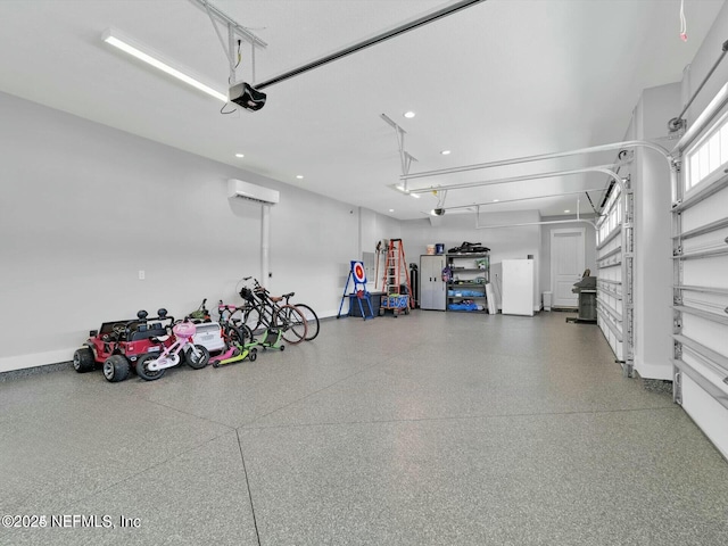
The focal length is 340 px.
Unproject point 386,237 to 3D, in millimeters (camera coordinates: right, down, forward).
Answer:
(741, -1197, 11398)

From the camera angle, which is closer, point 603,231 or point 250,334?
point 250,334

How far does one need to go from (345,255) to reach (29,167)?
6.37m

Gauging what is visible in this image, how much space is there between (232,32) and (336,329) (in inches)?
221

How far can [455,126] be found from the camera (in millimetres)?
4469

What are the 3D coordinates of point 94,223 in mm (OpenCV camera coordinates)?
(-3536, -650, 4484)

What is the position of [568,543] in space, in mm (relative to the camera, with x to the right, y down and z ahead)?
(873, 1155, 1459)

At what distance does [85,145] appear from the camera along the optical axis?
4.42 m

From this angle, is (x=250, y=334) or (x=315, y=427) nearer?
(x=315, y=427)

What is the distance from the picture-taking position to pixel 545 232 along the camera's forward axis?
1125 centimetres

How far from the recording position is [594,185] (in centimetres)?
721

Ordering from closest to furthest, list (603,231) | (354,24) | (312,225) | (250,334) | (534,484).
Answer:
1. (534,484)
2. (354,24)
3. (250,334)
4. (603,231)
5. (312,225)

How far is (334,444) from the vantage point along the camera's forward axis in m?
2.34

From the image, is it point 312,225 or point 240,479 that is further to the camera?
point 312,225

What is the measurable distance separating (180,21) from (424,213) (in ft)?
28.5

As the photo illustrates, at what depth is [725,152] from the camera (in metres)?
2.29

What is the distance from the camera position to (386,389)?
3.46 metres

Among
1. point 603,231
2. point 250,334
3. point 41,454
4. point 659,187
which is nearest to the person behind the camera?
point 41,454

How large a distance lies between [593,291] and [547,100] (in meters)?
5.96

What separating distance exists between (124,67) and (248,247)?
3602 millimetres

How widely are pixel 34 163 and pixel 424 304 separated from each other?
9.69 metres

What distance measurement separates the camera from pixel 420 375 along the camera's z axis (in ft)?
12.9

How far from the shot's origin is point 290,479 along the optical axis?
1.94 meters
